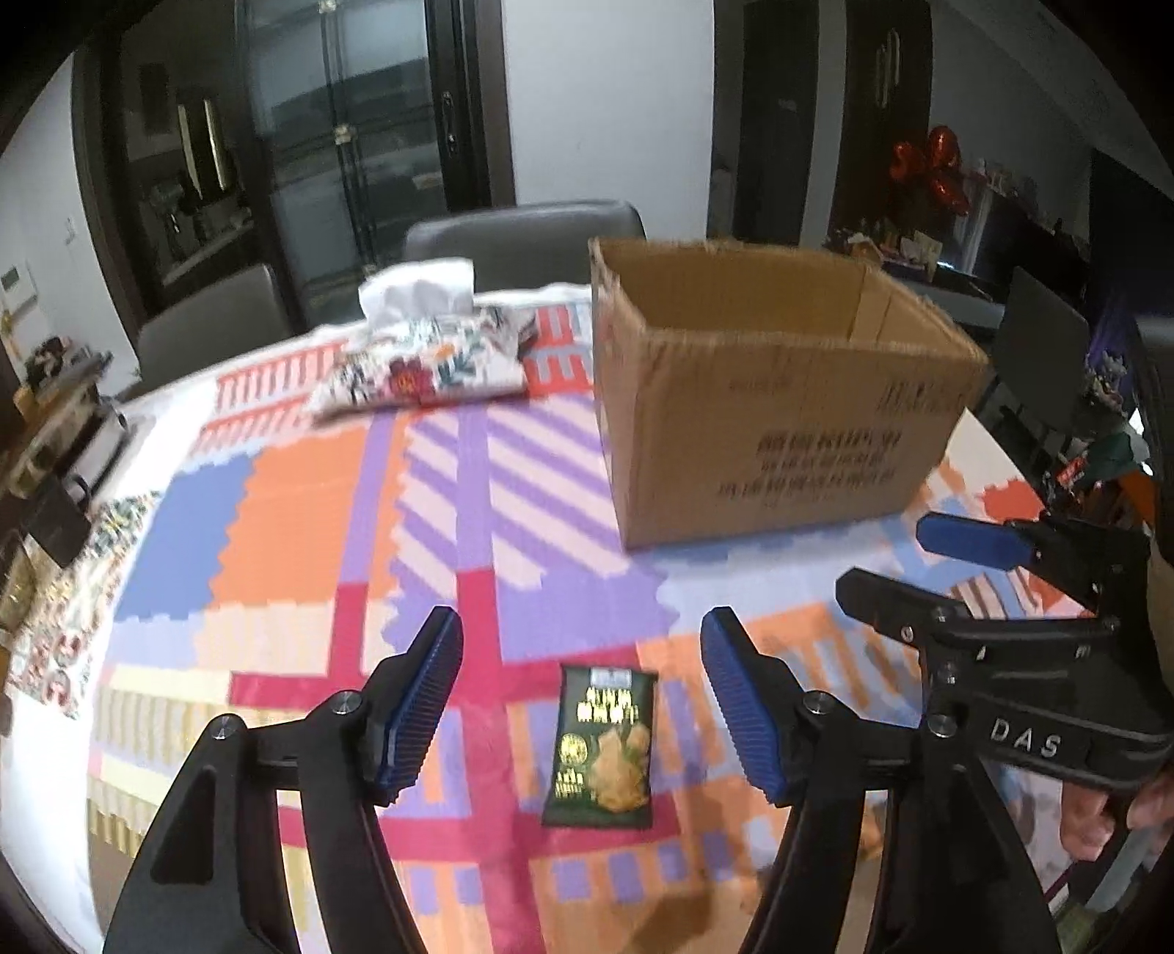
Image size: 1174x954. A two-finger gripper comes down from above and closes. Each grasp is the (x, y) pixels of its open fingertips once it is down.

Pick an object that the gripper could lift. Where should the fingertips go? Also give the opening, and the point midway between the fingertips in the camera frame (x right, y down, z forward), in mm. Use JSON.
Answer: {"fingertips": [[535, 740], [671, 749]], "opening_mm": 70, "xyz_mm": [11, 125, 203]}

